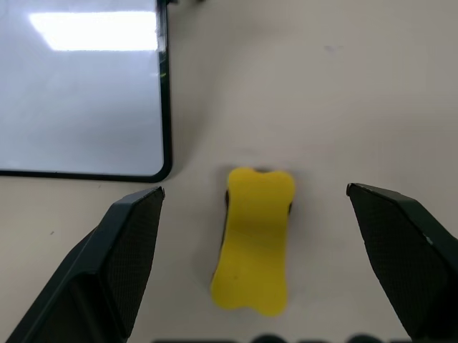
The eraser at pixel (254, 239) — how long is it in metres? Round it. 0.07m
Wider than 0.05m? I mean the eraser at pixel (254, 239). No
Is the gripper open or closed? It is open.
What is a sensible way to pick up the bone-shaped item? Grip it gently across its narrower middle, with one finger on each long side.
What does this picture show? A yellow object that looks like an eraser lies on a pale surface between two dark gripper fingers, with part of a black-framed whiteboard at the upper left.
